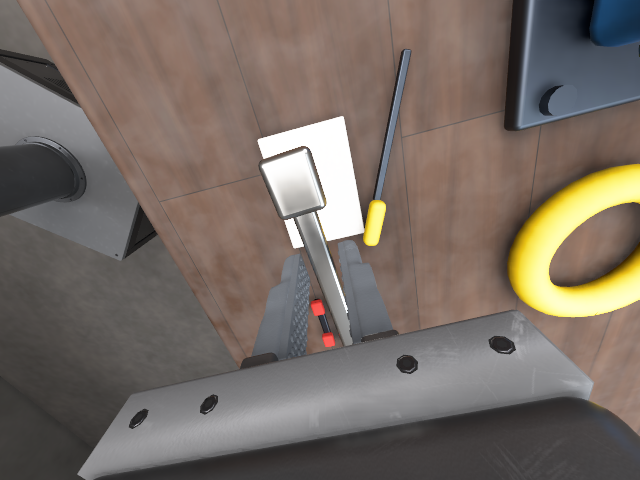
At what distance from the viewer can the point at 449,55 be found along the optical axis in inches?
8.86

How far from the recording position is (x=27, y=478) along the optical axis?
1647mm

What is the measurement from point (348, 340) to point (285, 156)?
0.133 meters

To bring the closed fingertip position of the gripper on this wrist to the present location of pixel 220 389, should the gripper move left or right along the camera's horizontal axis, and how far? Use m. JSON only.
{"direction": "left", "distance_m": 0.029}

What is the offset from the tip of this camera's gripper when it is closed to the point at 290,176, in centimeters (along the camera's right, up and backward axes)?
(-1.7, 4.5, 3.1)

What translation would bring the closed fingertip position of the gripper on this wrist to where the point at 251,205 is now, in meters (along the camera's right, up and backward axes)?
(-0.082, 0.054, -0.133)

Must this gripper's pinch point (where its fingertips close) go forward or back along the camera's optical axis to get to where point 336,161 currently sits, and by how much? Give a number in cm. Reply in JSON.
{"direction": "forward", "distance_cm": 10.4}

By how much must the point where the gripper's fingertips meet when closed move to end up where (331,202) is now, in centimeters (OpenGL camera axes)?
(1.1, 5.6, -12.4)

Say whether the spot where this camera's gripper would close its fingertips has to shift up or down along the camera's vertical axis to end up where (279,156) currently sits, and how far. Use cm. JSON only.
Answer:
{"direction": "up", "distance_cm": 5.4}

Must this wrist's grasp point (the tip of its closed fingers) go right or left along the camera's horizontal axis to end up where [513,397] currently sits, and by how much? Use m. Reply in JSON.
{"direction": "right", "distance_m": 0.033}

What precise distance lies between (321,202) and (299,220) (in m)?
0.016

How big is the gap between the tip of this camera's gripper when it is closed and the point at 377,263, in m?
0.186

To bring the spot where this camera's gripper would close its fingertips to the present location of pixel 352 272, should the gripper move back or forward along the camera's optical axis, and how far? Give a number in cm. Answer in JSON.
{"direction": "back", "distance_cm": 3.9}

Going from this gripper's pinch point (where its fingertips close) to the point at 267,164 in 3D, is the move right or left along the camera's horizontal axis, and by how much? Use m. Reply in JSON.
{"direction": "left", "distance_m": 0.028}

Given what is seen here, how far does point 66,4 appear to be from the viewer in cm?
20.8

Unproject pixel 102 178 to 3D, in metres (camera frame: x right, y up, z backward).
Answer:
(-0.679, 0.192, -0.766)

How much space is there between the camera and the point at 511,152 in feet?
0.863

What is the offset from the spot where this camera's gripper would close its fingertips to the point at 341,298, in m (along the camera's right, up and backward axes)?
(0.012, -0.025, -0.006)

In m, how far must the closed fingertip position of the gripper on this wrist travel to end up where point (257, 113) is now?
0.178
